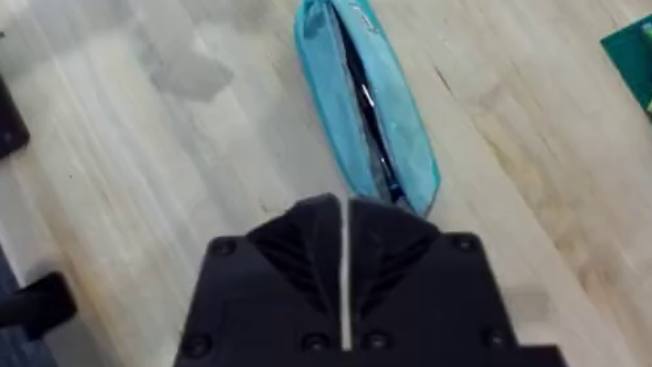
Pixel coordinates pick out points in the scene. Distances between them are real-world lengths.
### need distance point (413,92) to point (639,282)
26.4 cm

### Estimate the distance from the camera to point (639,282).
41.9 cm

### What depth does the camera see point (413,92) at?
45.9 cm

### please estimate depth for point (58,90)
48.9 cm

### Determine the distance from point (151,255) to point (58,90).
19.5 cm

